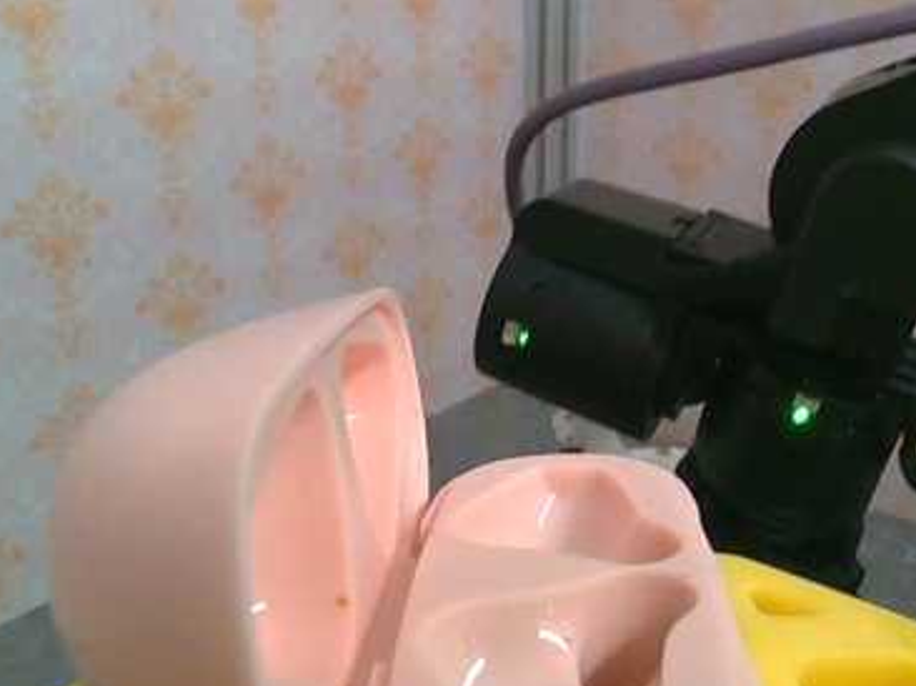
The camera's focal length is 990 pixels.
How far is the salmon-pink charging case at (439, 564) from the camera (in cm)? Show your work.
Actual size ≈ 4.2 cm
Opposite edges: (53, 564), (714, 564)
Apparent size = 714 - 53 = 661 px
Distance from the camera = focal length × actual size / apparent size = 990 × 4.2 / 661 = 6.3 cm
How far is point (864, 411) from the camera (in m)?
0.26
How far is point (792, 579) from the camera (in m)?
0.08
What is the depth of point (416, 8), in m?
0.72
